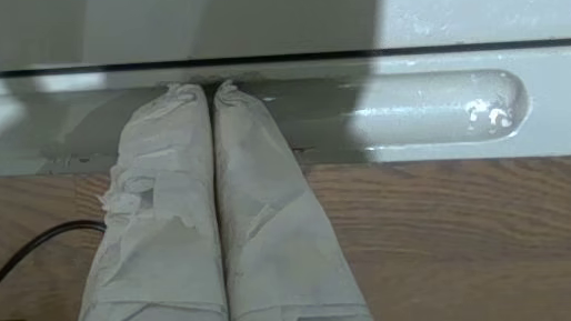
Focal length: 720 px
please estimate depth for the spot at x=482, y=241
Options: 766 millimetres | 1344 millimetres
766 millimetres
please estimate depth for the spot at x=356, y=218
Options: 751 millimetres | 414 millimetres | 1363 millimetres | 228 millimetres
751 millimetres
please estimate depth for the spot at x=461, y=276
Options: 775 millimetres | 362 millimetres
775 millimetres
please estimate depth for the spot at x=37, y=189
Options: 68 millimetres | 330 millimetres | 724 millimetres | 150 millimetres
724 millimetres
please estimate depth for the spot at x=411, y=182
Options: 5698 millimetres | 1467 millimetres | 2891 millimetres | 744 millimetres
744 millimetres
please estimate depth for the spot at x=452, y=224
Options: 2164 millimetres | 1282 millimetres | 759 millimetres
759 millimetres
